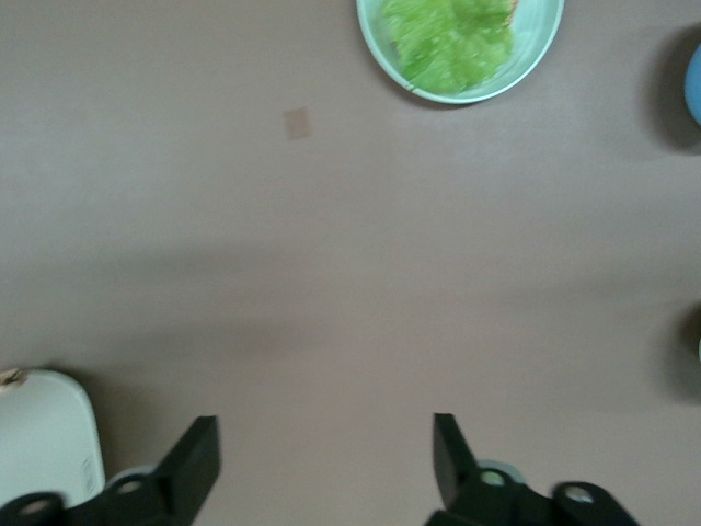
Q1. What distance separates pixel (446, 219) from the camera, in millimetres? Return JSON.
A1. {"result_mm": 470}

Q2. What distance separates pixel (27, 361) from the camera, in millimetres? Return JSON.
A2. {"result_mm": 489}

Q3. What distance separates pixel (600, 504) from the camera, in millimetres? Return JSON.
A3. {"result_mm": 95}

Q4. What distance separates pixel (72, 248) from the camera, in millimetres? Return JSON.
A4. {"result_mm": 464}

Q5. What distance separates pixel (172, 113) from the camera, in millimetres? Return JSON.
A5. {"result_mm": 439}

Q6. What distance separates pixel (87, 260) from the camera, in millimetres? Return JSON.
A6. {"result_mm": 467}

